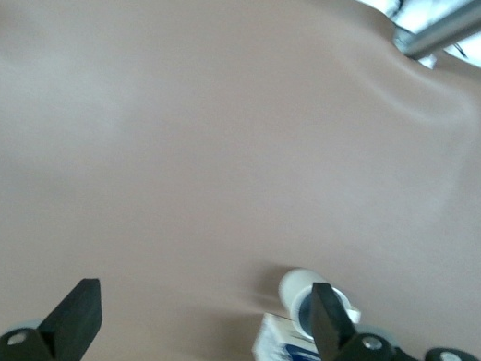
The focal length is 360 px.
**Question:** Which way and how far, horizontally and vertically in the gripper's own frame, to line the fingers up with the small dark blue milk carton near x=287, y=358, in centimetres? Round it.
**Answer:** 9cm to the right and 23cm down

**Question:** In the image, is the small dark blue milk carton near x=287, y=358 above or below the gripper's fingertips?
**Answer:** Below

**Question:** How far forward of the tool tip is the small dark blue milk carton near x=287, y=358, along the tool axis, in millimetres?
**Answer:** Approx. 303mm

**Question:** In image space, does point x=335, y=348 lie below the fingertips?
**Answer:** Yes

